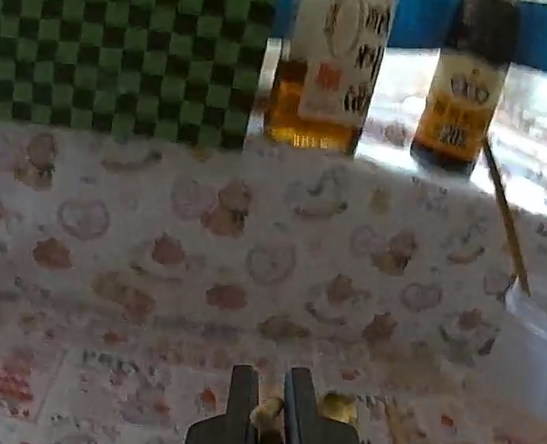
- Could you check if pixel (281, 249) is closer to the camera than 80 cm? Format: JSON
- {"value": true}
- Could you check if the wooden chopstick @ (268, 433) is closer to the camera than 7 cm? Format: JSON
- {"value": false}
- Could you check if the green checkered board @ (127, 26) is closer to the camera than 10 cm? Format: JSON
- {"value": false}
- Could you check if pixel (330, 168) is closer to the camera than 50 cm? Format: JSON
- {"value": true}
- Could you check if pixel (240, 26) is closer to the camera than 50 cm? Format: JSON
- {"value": true}
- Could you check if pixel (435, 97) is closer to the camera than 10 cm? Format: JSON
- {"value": false}
